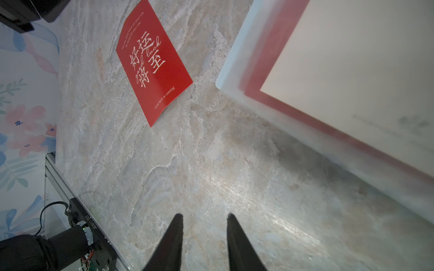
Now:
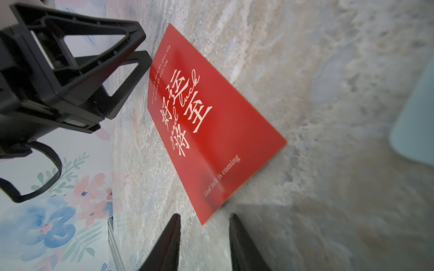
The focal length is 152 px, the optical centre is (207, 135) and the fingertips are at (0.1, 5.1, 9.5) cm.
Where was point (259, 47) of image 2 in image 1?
[190, 38]
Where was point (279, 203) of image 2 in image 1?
[187, 107]
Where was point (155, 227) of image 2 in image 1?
[113, 140]
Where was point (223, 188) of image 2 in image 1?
[165, 103]
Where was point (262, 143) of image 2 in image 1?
[184, 82]
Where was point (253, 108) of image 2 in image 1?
[184, 66]
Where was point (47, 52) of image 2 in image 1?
out of view
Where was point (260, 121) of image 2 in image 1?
[185, 72]
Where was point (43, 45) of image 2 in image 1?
out of view
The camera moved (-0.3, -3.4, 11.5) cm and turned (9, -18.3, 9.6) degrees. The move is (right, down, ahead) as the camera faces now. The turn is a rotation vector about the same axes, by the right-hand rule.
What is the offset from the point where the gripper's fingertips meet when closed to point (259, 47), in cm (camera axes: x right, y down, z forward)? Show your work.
Match in image 1: (190, 38)
Lens distortion: small
Without the rotation = (190, 38) rotated by (-9, 18.3, -9.6) degrees = (225, 69)
Disparity in x = 225 - 259 = -34 px
Pixels from centre = 225 - 207 = 18 px
Depth = (focal length * move right - pixels from centre * move ahead) / disparity = (152 * (-0.3) - 18 * 11.5) / (-34) = (-45.6 - 207) / (-34) = -252.6 / (-34) = 7.4 cm
Right of the camera: about 2.6 cm
Down from the camera: about -4.0 cm
From the fingertips = (right, down, depth) - fingertips = (2.6, -4.0, 7.4) - (0.1, 5.1, 9.5) = (2.5, -9.1, -2.1) cm
Between the fingers? no
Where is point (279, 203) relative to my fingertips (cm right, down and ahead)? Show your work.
Match in image 1: (187, 107)
Lens distortion: small, but non-square pixels can throw off triangulation
Depth by eye: about 7.6 cm
Right of the camera: about 3.6 cm
Down from the camera: about 3.2 cm
From the fingertips = (right, down, depth) - fingertips = (3.6, 3.2, 7.6) - (0.1, 5.1, 9.5) = (3.5, -1.9, -1.9) cm
Between the fingers? no
